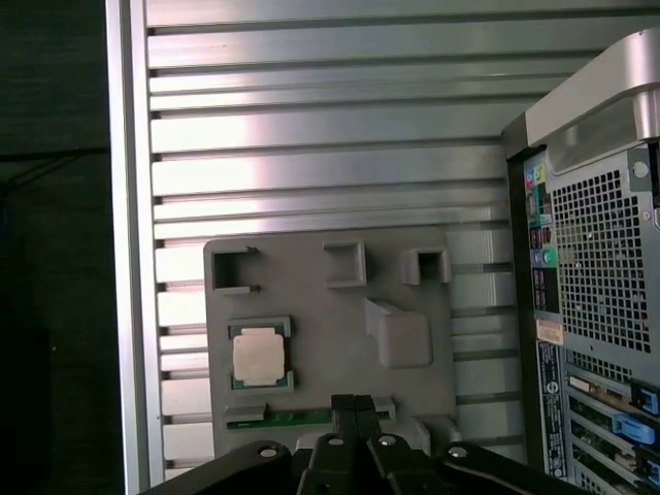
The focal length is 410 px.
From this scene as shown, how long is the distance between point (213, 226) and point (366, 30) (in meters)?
0.233

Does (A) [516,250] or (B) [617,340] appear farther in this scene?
(A) [516,250]

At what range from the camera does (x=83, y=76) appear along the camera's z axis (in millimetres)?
1241

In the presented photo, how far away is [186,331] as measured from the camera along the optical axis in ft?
1.218

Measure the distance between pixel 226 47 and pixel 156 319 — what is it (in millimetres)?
260

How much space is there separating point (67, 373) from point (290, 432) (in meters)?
1.117

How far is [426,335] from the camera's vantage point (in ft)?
0.751

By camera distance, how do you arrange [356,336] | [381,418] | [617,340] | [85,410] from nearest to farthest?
[617,340], [381,418], [356,336], [85,410]

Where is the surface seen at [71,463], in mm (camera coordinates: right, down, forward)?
(-745, 616, 1175)

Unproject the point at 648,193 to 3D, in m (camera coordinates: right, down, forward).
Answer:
(0.179, -0.033, 0.227)

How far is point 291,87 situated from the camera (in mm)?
380

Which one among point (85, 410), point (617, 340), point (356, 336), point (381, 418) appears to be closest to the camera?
point (617, 340)

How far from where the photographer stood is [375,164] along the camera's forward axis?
379mm

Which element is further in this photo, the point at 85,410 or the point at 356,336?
the point at 85,410

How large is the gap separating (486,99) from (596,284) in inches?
7.88

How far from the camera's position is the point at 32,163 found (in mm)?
1106

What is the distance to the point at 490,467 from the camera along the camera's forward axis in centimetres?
10.2

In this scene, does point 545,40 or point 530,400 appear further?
point 545,40

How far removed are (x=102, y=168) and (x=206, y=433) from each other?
3.640 feet

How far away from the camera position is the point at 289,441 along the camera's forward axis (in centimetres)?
36.1

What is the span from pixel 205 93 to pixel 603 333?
37.7 centimetres

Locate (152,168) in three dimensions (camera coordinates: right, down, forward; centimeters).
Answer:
(-16.3, -7.7, 37.8)

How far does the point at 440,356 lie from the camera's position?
369mm
